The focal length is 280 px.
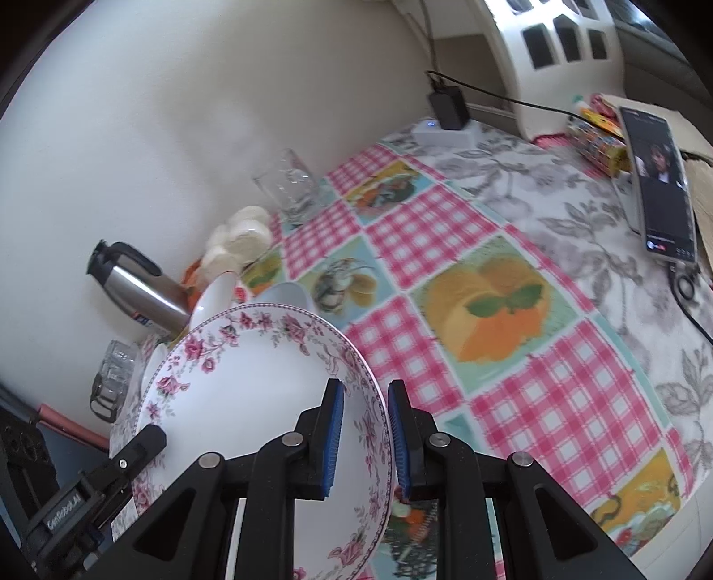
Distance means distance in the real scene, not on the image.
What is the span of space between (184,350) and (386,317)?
18.2 centimetres

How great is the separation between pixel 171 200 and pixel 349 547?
66.9 centimetres

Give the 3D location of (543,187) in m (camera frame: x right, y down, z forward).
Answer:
(0.216, -0.125, 0.252)

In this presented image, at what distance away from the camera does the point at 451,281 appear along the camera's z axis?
248mm

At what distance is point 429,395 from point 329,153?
1.751 ft

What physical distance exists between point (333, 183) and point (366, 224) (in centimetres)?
18.3

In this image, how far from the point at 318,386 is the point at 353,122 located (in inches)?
22.13

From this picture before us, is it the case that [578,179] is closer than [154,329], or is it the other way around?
[578,179]

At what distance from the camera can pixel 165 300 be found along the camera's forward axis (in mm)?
488

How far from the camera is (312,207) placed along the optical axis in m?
0.45

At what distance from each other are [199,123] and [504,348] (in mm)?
625

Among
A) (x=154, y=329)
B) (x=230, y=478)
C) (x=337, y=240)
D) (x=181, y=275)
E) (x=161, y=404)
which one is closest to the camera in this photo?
(x=230, y=478)

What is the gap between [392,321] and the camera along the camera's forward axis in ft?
0.84

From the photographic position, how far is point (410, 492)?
0.187 ft

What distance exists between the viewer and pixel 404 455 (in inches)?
2.66

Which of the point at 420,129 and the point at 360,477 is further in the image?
the point at 420,129

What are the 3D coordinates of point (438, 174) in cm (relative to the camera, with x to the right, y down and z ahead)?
(11.4, -16.6, 35.4)

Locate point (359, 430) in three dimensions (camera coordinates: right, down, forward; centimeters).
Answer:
(0.1, 6.6, 11.8)

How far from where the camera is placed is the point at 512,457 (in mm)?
58

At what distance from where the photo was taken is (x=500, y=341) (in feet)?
0.64

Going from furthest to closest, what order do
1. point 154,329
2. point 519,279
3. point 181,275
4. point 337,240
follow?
point 181,275 → point 154,329 → point 337,240 → point 519,279

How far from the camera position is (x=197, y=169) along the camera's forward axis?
48.0cm

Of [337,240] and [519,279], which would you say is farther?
[337,240]
